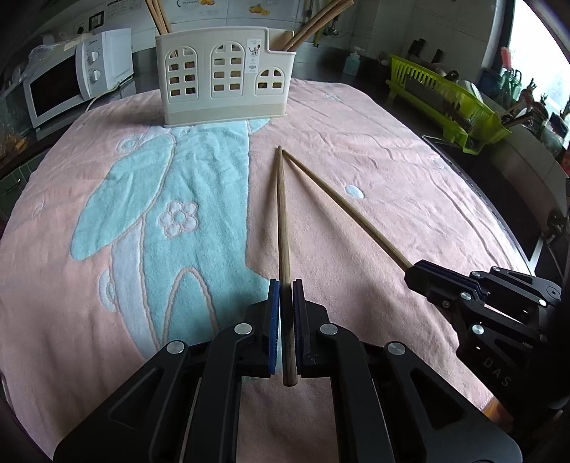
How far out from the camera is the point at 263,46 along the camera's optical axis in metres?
0.210

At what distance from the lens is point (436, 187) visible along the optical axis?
10.33 inches

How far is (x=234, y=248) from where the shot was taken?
16.0 cm

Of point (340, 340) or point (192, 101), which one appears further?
point (192, 101)

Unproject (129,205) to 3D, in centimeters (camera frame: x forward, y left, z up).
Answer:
(16.8, 14.9, 2.3)

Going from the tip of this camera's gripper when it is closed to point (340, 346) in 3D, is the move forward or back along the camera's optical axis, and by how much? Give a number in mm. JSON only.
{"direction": "back", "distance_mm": 61}

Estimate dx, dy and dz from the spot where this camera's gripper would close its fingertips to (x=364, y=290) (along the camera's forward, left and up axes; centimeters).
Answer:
(2.1, -5.8, -1.0)

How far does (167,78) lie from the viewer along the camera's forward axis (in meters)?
0.206

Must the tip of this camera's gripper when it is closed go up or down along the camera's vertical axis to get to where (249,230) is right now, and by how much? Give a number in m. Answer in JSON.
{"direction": "up", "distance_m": 0.035}

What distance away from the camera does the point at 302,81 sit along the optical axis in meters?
0.487

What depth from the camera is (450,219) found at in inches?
8.72

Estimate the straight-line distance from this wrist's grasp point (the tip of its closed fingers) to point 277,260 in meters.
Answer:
0.032

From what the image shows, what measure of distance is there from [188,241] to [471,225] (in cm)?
33.7

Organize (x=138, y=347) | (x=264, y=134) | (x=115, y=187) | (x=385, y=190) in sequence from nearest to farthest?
1. (x=138, y=347)
2. (x=115, y=187)
3. (x=385, y=190)
4. (x=264, y=134)

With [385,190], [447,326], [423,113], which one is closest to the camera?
[447,326]

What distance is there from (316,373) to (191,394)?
0.047m

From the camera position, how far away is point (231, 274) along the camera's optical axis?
0.147 m

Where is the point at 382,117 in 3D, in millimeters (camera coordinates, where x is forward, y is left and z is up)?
(397, -204, 242)

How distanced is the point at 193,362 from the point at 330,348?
2.02 inches

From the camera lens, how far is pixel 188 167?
0.681 feet

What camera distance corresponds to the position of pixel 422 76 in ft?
1.601

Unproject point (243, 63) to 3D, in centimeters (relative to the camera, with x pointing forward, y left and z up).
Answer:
(22.4, 5.7, 21.9)

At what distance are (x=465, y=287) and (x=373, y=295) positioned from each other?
7.0cm

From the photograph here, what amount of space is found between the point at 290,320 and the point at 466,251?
0.728ft

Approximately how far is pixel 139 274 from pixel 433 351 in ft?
0.756

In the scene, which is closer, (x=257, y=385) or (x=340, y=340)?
(x=340, y=340)

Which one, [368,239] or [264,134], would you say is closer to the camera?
[368,239]
